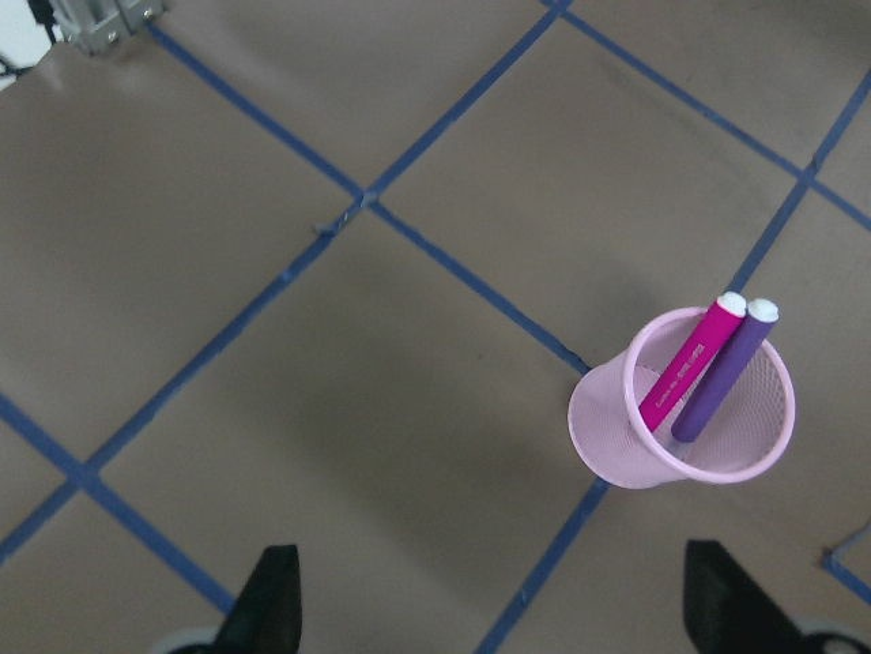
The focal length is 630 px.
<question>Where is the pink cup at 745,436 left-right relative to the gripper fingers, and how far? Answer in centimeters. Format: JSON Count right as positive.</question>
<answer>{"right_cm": 15}</answer>
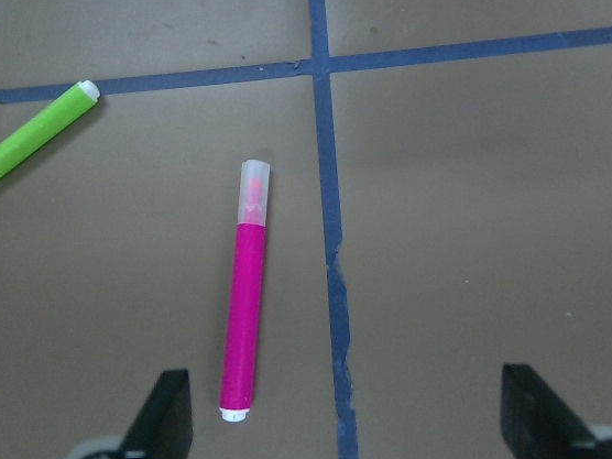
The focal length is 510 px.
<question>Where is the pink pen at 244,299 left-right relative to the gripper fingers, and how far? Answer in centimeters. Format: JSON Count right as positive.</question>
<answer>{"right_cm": -4}</answer>
